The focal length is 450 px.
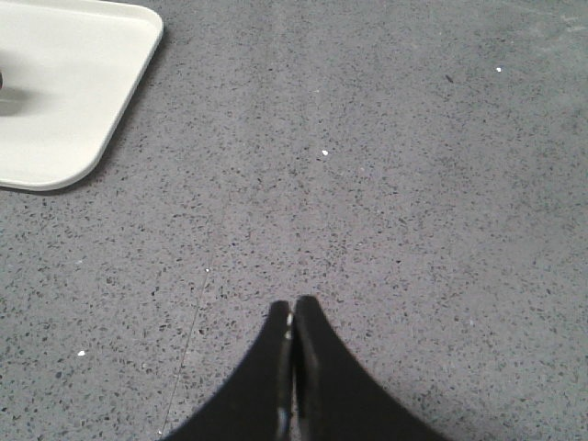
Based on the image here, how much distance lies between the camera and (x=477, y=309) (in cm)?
27.8

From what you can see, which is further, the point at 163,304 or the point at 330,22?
the point at 330,22

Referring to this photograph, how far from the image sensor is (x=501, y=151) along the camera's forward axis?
36.3 cm

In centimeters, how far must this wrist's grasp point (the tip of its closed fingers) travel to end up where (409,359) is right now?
16.3

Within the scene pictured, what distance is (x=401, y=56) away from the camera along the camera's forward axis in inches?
17.00

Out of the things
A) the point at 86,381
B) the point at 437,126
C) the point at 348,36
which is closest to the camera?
the point at 86,381

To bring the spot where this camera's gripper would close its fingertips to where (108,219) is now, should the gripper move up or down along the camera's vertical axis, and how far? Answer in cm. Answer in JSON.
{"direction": "up", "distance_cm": 2.6}

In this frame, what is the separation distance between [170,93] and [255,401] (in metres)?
0.346

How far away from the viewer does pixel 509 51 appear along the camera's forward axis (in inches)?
17.64

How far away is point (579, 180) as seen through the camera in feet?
1.144

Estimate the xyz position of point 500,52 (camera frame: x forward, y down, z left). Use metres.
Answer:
(0.446, -0.153, -0.204)

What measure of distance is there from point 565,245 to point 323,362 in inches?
11.49

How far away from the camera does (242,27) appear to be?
444 millimetres

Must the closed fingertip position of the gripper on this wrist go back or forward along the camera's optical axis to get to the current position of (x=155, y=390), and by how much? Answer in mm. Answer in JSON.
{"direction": "forward", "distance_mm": 122}

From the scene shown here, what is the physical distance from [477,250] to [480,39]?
10.22 inches

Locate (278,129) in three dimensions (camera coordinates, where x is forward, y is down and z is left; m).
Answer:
(0.362, -0.065, 0.010)

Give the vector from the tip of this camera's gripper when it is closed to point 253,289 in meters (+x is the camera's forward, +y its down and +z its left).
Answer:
(0.159, 0.017, 0.026)

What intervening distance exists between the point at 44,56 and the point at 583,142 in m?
0.460

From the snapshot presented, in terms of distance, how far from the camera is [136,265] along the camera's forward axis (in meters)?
0.280

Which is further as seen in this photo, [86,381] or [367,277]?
[367,277]

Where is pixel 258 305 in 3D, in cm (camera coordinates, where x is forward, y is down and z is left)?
(27.0, 5.7, 1.9)

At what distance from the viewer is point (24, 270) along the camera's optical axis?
0.274m

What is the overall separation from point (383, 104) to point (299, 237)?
0.517 feet

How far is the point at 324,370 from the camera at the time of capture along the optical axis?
8.0 centimetres

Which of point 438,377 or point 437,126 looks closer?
point 438,377

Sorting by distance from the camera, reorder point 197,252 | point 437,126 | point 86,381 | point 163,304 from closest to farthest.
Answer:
1. point 86,381
2. point 163,304
3. point 197,252
4. point 437,126

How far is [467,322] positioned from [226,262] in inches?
5.93
